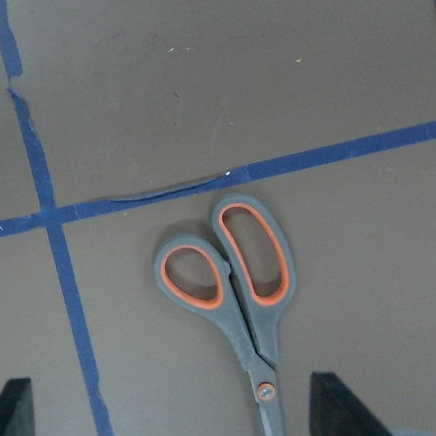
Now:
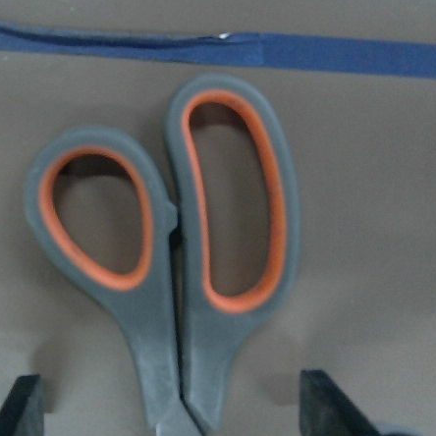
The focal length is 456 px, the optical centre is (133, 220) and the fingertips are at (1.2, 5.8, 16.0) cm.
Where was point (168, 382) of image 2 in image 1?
[248, 347]
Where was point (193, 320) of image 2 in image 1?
[252, 314]
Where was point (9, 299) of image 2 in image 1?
[155, 326]
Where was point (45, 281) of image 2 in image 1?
[171, 313]
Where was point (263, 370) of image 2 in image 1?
[295, 329]
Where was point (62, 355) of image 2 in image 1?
[190, 347]
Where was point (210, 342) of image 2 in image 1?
[263, 322]
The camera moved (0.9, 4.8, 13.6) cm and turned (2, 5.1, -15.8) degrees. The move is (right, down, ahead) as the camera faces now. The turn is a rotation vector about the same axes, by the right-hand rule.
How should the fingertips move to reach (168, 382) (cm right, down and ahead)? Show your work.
In image 1: (248, 347)
Lens distortion: small
With the camera's turn undone = (248, 347) rotated by (-2, -5.1, 15.8) degrees = (167, 383)
Parallax in x = 167 - 168 = -1 px, too small to triangulate
Depth: about 14.2 cm
Right of the camera = (x - centre x) * depth / focal length = (168 - 133) * 14.2 / 456 = 1.1 cm
Down from the camera = (y - centre y) * depth / focal length = (382 - 220) * 14.2 / 456 = 5.0 cm
From the fingertips = (right, down, depth) - fingertips = (1.1, 5.0, 14.2) - (1.2, 5.8, 16.0) = (-0.1, -0.8, -1.8) cm
Between the fingers? yes
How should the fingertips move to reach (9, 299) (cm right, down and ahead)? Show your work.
In image 1: (155, 326)
Lens distortion: small
With the camera's turn undone = (155, 326) rotated by (-2, -5.1, 15.8) degrees = (83, 339)
Parallax in x = 83 - 9 = 74 px
Pixels from centre = 83 - 133 = -50 px
Depth = (focal length * move right - pixels from centre * move ahead) / parallax = (456 * 0.9 - (-50) * 13.6) / 74 = (410.4 - (-680)) / 74 = 1090.4 / 74 = 14.7 cm
Right of the camera = (x - centre x) * depth / focal length = (9 - 133) * 14.7 / 456 = -4.0 cm
Down from the camera = (y - centre y) * depth / focal length = (299 - 220) * 14.7 / 456 = 2.5 cm
From the fingertips = (right, down, depth) - fingertips = (-4.0, 2.5, 14.7) - (1.2, 5.8, 16.0) = (-5.2, -3.3, -1.3) cm
Between the fingers? no
